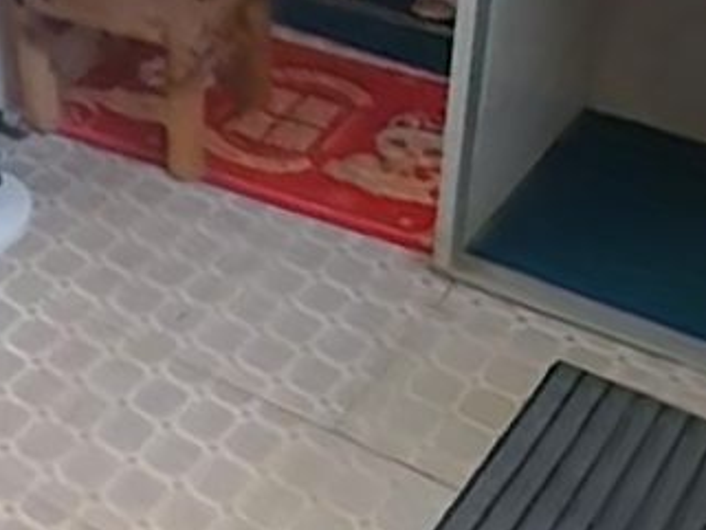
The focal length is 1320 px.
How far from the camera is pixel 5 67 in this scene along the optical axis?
2000mm

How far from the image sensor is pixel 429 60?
7.558 ft

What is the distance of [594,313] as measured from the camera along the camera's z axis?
1.928 metres

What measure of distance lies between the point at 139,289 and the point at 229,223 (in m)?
0.199

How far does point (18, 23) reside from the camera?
1964 millimetres

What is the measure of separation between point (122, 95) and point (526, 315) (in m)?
0.740

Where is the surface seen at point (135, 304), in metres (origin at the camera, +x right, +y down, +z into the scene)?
(-0.315, 0.057, 1.892)

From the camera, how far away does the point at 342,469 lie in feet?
5.523

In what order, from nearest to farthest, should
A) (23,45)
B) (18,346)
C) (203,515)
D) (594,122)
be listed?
(203,515) → (18,346) → (23,45) → (594,122)

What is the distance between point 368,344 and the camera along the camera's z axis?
1856 millimetres

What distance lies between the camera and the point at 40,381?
1.740 metres

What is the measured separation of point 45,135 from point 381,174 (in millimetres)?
552

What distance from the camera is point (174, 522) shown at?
159.6cm

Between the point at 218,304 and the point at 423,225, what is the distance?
346 millimetres

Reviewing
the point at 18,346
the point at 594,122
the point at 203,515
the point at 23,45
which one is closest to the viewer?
the point at 203,515

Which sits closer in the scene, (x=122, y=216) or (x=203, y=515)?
(x=203, y=515)

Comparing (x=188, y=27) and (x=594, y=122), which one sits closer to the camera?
(x=188, y=27)

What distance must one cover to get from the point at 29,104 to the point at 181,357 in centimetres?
57.8

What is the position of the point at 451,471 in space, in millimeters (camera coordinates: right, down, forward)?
(122, 257, 1672)

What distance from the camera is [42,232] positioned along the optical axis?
1975 millimetres

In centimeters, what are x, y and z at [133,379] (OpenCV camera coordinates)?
(-29.6, 15.4, 176.6)

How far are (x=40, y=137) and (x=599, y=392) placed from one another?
969mm
